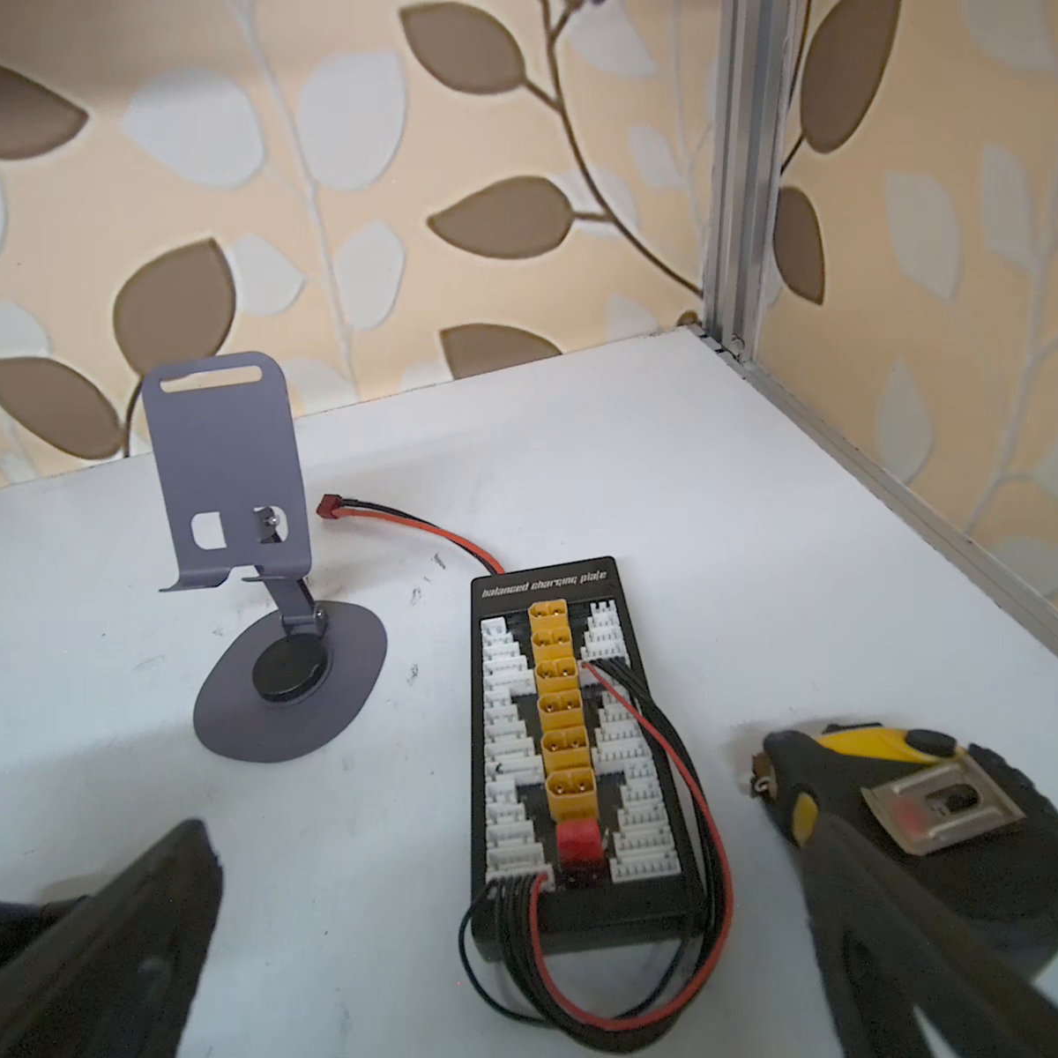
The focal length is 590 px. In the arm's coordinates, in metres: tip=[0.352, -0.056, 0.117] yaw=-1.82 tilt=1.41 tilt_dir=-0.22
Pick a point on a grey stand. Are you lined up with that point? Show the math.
Grey stand: pixel (293, 677)
Spot straight below the gripper: (552, 1037)
Offset right in the picture: about -0.107 m
Offset up in the picture: about 0.124 m
Picture right, in the arm's axes = (cos(yaw), sin(yaw)) = (cos(-1.82), sin(-1.82)) = (-0.247, -0.969)
Picture up, in the arm's axes = (-sin(yaw), cos(yaw)) = (0.969, -0.247)
Move = offset right * picture right + offset up * picture up = -0.107 * (-0.247, -0.969) + 0.124 * (0.969, -0.247) = (0.147, 0.073) m
Target = tip + move = (0.352, -0.056) + (0.147, 0.073) = (0.499, 0.017) m
Distance to move = sqrt(0.147^2 + 0.073^2) = 0.164 m
Lined up (within 0.02 m)? 0.164 >= 0.02, so no
